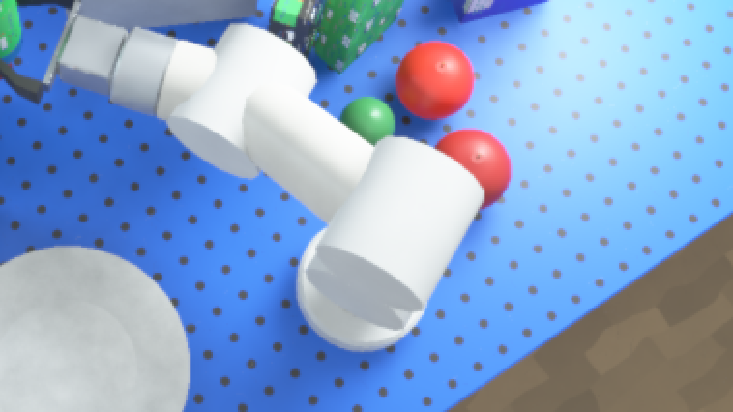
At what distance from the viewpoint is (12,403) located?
3.788 feet

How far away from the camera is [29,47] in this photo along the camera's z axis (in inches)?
49.59

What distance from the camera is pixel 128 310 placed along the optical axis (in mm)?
1190

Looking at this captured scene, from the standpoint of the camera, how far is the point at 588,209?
1.292 metres
